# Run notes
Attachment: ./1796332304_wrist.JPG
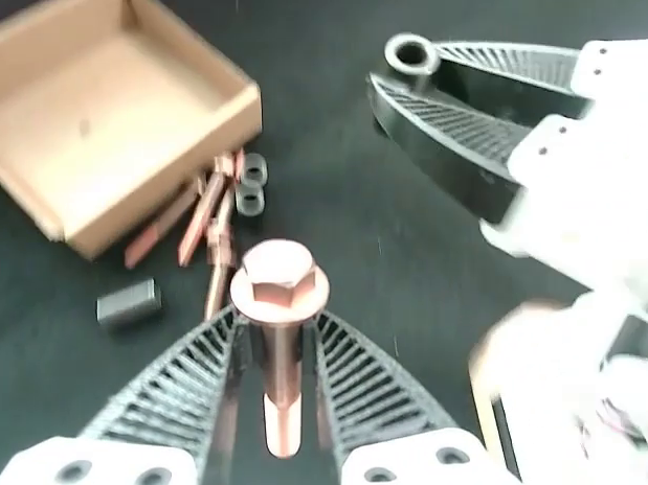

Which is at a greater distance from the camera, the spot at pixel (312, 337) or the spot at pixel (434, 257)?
the spot at pixel (434, 257)

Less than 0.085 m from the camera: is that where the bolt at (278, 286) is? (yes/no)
no

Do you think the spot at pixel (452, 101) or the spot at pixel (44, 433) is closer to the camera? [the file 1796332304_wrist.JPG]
the spot at pixel (452, 101)

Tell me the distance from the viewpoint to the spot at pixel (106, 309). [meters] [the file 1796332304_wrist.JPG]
approximately 0.278 m

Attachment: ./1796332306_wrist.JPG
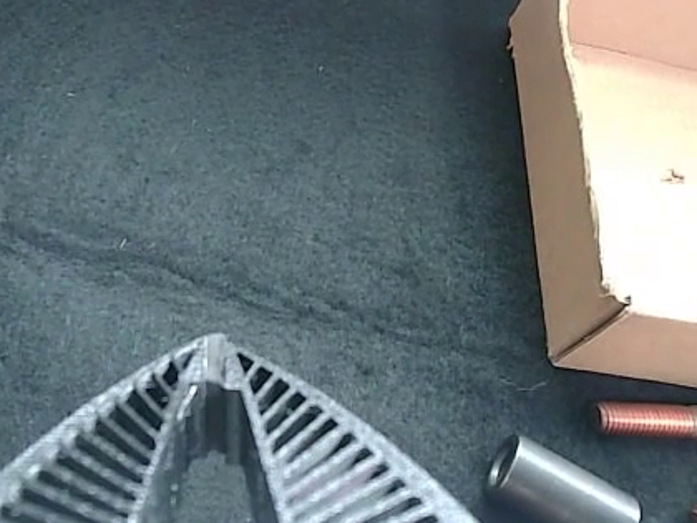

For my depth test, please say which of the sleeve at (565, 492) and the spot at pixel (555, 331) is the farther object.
the spot at pixel (555, 331)

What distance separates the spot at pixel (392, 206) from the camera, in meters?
approximately 0.219 m

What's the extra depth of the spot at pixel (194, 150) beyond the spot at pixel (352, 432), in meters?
approximately 0.105 m

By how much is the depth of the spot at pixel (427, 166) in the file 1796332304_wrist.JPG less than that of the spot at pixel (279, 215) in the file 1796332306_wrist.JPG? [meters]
0.053 m

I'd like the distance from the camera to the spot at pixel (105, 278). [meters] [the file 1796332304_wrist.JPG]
approximately 0.293 m

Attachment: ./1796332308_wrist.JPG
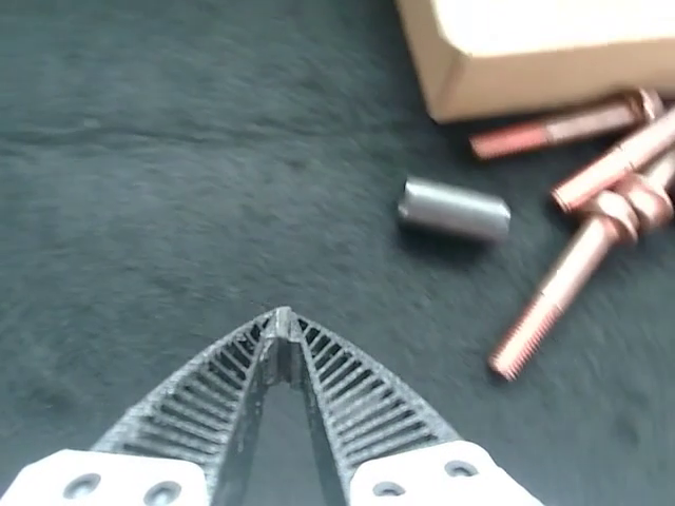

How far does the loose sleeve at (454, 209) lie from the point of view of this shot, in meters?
approximately 0.150 m

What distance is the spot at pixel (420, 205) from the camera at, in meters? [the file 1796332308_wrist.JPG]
approximately 0.150 m

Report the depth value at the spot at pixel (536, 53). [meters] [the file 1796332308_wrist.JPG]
approximately 0.153 m

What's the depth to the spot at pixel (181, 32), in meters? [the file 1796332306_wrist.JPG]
approximately 0.229 m

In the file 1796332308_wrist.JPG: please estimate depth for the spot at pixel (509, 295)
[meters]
approximately 0.159 m

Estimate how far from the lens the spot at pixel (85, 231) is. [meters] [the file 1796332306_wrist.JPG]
approximately 0.185 m

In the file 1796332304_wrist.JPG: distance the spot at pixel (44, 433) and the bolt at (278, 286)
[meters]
approximately 0.219 m

